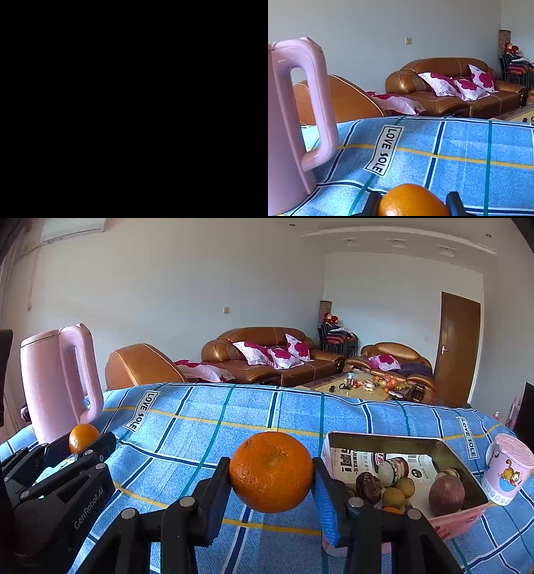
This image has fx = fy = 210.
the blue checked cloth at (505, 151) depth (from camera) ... 0.28 m
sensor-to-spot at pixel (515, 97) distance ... 2.73 m
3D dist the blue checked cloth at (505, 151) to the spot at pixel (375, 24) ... 2.38 m
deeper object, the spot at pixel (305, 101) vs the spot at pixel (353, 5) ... The spot at pixel (353, 5)
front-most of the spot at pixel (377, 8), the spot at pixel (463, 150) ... The spot at pixel (463, 150)
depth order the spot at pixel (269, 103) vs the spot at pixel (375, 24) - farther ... The spot at pixel (375, 24)
